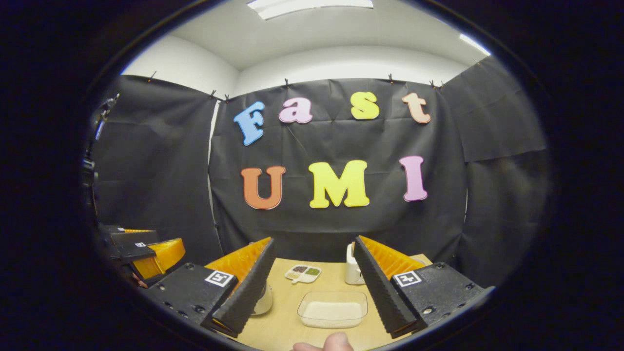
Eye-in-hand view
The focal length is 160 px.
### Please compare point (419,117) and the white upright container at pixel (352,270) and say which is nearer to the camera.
white upright container at pixel (352,270)

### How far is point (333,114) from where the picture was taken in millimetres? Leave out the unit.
994

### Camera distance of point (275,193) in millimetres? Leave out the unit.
978

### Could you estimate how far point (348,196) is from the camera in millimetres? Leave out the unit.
927

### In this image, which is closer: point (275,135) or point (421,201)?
point (421,201)

